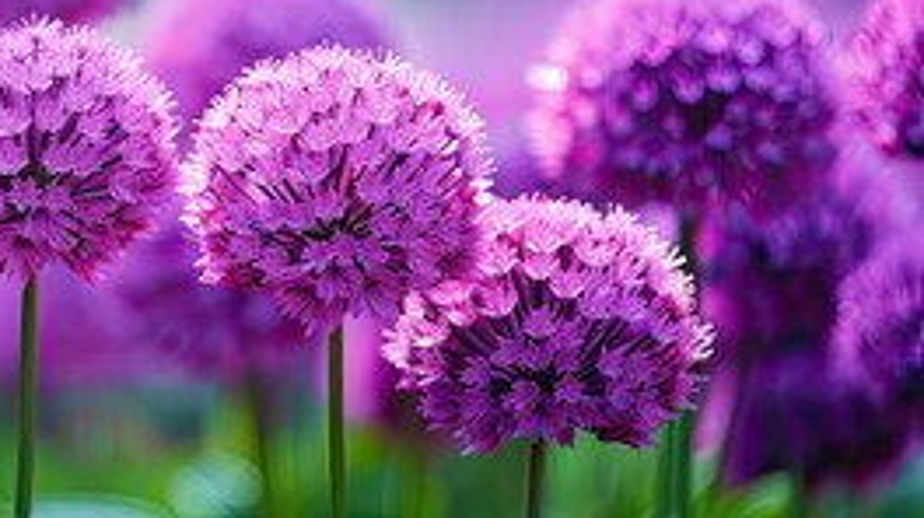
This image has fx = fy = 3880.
- How far is the purple flower ball at (x=554, y=330) from where the picture was taken in cm? Answer in a sentence.
- Seen from the camera, the purple flower ball at (x=554, y=330) lies at a depth of 114.3cm.
- How far does the camera sit from the point at (x=729, y=190) in cm? Answer in a sentence.
- In camera coordinates, the point at (x=729, y=190) has a depth of 129.5cm.
- I want to know how far the point at (x=715, y=40) is from the camera. Report lengths in cm. Answer in a sentence.
- The distance between the lens and the point at (x=715, y=40) is 129.7cm.
- Is the point at (x=295, y=169) less than 70cm from the camera? (Y/N)
- N
- Where along the depth axis is the point at (x=327, y=141), counting from the camera in cm? Answer in a sentence.
- In camera coordinates, the point at (x=327, y=141) has a depth of 114.6cm.
- Not the pixel distance, the real one: how far is the point at (x=327, y=141) from the purple flower ball at (x=554, y=330) in cm? Answer in a sentence.
- The point at (x=327, y=141) and the purple flower ball at (x=554, y=330) are 8.7cm apart.
